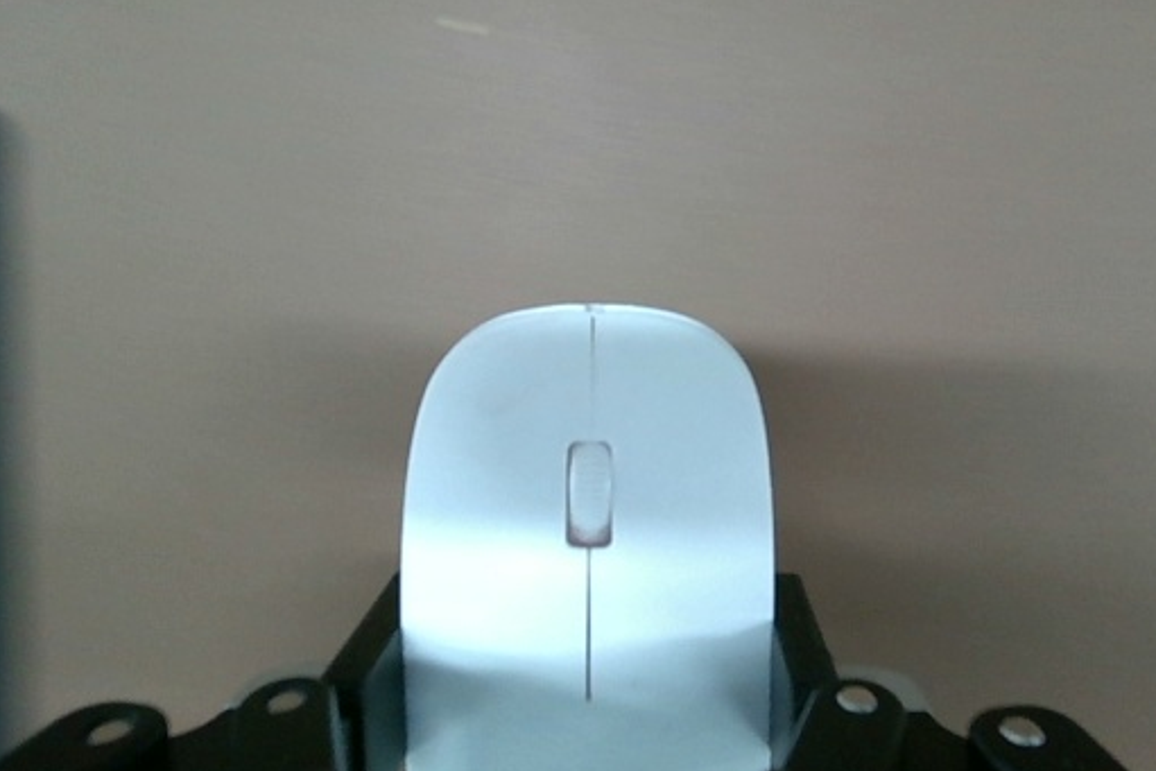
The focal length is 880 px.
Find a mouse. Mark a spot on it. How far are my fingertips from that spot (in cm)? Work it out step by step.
Where the fingertips would meet: pixel (594, 617), depth ≈ 16.4 cm
Mouse: pixel (589, 503), depth ≈ 13.7 cm
Ahead = object depth − fingertip depth = 13.7 − 16.4 = -2.7 cm
Right of the fingertips ≈ 0.1 cm
Down from the fingertips ≈ -2.8 cm
Distance = √(ahead² + right² + down²) = √((-2.7)² + 0.1² + (-2.8)²) = 3.9 cm
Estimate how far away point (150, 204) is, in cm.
21.5
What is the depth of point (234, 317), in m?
0.22
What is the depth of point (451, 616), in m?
0.14
